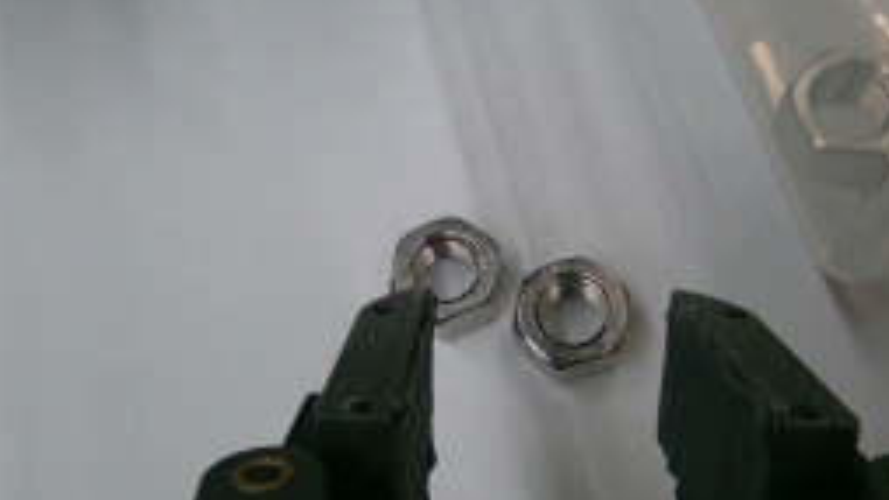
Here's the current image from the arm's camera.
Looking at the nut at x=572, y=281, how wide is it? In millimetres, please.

25 millimetres.

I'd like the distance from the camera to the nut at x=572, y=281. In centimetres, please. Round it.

15 centimetres.

